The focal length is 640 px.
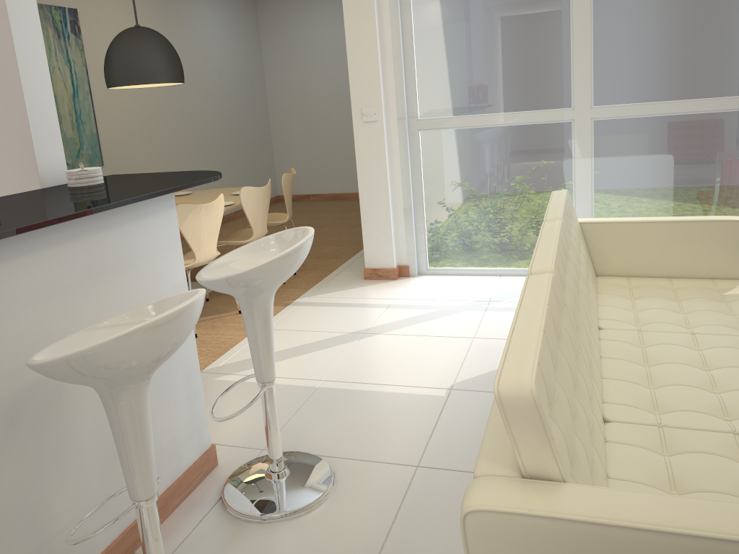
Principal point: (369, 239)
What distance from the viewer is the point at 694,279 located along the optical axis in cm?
322

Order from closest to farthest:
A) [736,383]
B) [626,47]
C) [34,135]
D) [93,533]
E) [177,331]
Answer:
[177,331]
[93,533]
[736,383]
[34,135]
[626,47]

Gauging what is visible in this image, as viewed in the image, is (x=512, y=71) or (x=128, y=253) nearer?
(x=128, y=253)

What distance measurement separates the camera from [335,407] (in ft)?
10.3

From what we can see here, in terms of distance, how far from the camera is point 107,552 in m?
2.08

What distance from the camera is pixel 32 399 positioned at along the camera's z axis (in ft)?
5.98

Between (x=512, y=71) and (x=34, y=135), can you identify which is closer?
(x=34, y=135)

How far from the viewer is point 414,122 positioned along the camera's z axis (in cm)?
504

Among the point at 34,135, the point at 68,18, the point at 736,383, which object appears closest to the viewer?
the point at 736,383

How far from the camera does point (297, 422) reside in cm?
302

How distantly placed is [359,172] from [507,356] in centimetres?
390

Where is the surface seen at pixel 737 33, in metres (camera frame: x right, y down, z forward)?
(2.44, -1.37, 4.24)

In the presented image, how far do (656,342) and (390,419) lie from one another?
47.7 inches

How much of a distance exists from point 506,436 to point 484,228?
381 centimetres

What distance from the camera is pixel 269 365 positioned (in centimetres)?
238

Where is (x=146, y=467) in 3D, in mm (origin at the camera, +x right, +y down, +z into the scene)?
(-594, 608, 1705)

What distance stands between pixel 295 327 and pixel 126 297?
2.18 meters

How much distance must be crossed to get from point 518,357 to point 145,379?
3.11 feet

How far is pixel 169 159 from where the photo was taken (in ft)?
24.5

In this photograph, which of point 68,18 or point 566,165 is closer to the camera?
point 566,165

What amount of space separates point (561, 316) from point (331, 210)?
718 cm

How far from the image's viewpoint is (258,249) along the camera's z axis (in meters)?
2.51

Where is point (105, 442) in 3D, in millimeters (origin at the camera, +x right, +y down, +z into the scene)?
(-866, 668, 2097)
